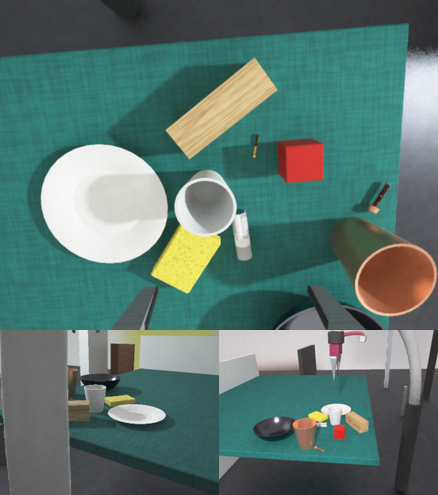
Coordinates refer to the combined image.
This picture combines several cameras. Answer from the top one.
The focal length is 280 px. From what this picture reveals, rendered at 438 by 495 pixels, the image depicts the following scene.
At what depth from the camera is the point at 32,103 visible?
14.41 inches

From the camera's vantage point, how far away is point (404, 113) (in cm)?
100.2

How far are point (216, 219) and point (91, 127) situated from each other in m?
0.203

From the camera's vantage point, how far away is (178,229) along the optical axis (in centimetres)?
38.3

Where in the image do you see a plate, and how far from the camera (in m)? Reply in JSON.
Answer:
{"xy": [104, 203], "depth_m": 0.395}

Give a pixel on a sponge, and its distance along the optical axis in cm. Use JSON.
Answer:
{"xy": [184, 258], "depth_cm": 39.2}

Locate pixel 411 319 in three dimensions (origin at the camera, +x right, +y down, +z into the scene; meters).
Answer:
(0.813, 0.651, 1.200)

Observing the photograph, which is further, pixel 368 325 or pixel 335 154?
pixel 368 325

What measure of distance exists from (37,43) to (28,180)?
2.504 ft

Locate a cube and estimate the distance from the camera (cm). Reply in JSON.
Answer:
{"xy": [300, 160], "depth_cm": 34.2}

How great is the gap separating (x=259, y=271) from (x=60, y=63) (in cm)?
39.4

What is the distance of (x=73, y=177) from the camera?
1.250ft

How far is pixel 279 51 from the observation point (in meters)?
0.356

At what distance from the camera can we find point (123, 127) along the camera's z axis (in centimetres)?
37.5

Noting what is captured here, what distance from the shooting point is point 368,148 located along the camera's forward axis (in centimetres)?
38.7

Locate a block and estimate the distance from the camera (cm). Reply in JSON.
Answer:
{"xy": [221, 108], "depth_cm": 32.3}

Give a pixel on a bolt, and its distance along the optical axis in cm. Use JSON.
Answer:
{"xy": [255, 146], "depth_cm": 37.8}

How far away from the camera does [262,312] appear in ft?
1.456

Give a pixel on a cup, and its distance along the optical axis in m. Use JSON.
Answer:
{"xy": [205, 204], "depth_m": 0.390}

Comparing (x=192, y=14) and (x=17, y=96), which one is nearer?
(x=17, y=96)

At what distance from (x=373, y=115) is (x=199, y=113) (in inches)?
9.22

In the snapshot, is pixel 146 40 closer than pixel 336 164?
No

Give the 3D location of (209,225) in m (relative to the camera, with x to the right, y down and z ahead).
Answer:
(-0.011, 0.072, 0.343)
